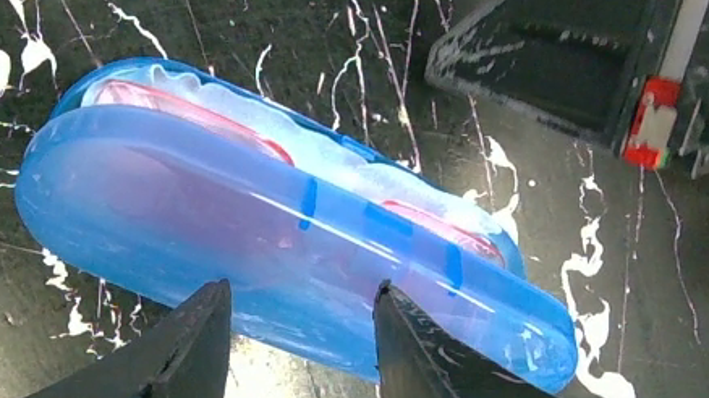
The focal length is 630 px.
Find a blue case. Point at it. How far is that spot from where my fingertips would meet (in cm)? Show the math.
Where the fingertips would meet: pixel (301, 300), depth ≈ 14.9 cm
Blue case: pixel (157, 204), depth ≈ 14.1 cm
Ahead = object depth - fingertip depth = 14.1 - 14.9 = -0.8 cm
Right of the fingertips ≈ -3.2 cm
Down from the fingertips ≈ -2.2 cm
Distance = sqrt(ahead^2 + right^2 + down^2) = sqrt((-0.8)^2 + (-3.2)^2 + (-2.2)^2) = 4.0 cm
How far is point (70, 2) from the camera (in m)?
0.188
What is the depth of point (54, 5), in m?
0.187
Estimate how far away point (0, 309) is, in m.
0.186
